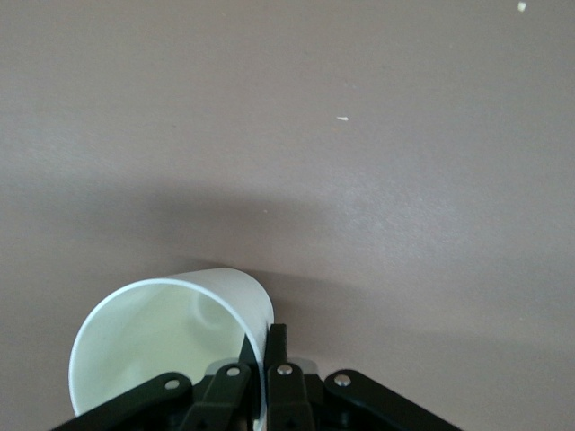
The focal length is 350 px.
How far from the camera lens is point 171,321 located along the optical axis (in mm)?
202

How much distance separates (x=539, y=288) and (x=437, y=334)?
0.224 feet

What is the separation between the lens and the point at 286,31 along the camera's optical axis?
0.692 ft

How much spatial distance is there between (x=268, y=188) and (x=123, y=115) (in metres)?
0.100

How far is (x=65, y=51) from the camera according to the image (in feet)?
0.702

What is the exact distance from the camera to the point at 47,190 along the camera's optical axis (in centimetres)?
21.5

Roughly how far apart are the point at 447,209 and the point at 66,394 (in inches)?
10.38

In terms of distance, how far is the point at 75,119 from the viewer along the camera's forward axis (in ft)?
0.703

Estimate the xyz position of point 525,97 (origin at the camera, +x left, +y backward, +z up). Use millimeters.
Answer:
(-143, -209, 72)

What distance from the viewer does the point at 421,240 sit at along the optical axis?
21.1 centimetres

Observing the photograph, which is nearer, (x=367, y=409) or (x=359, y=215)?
(x=367, y=409)

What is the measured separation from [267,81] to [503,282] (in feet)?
0.621

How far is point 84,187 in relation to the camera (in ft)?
0.705

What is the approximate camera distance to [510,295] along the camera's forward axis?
210mm

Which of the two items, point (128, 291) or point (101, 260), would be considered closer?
point (128, 291)

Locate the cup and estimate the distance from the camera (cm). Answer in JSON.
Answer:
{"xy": [172, 341], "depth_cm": 19.8}

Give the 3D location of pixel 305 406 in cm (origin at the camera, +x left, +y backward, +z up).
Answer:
(-0.4, -9.2, -5.0)
